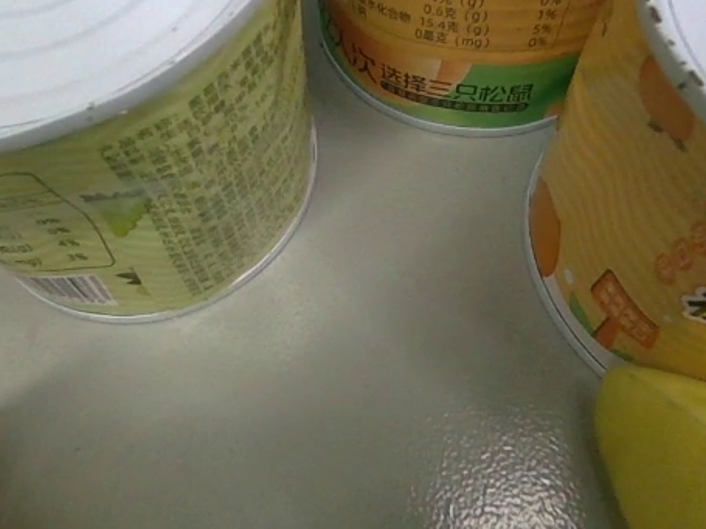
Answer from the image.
Of the orange-labelled can at pixel (674, 135) and the yellow-green can at pixel (75, 75), how many sit further left in the photo than the yellow-green can at pixel (75, 75): none or one?
=> None
Numbering the items starting from the image's left edge, which gets number 1, the orange-labelled can at pixel (674, 135) or the yellow-green can at pixel (75, 75)?
=> The yellow-green can
